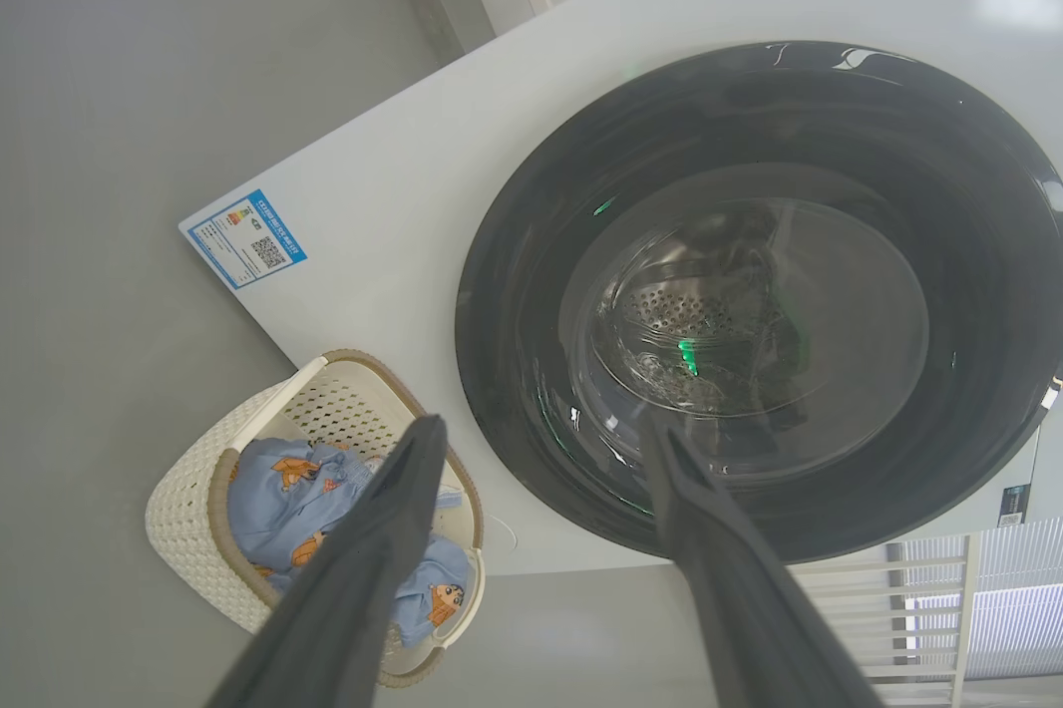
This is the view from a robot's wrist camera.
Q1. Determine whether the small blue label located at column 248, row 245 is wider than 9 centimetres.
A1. Nope.

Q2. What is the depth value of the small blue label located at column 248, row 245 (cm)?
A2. About 44.0 centimetres.

